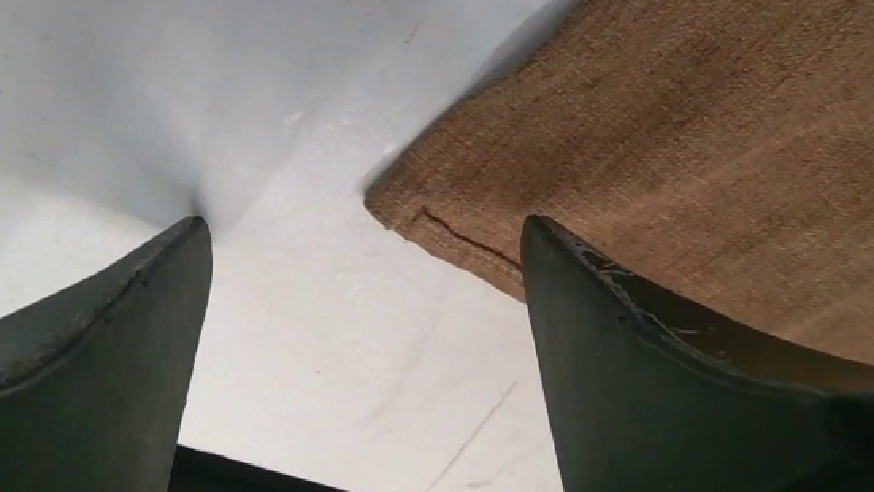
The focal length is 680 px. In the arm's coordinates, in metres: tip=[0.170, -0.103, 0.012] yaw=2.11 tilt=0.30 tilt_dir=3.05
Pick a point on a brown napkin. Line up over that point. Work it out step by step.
Brown napkin: at (765, 123)
Spot straight below the gripper: (363, 214)
Error right in the image ≈ 0.095 m
Error up in the image ≈ 0.013 m
Image right, in the arm's axes = (cos(yaw), sin(yaw)) = (cos(2.11), sin(2.11)) = (-0.513, 0.858)
Image up, in the arm's axes = (-sin(yaw), cos(yaw)) = (-0.858, -0.513)
Move = error right × image right + error up × image up = 0.095 × (-0.513, 0.858) + 0.013 × (-0.858, -0.513) = (-0.060, 0.075) m
Target = tip + move = (0.170, -0.103) + (-0.060, 0.075) = (0.110, -0.028) m
Distance to move = √((-0.060)² + 0.075²) = 0.096 m
Lined up already (within 0.02 m)? 0.096 ≥ 0.02, so no
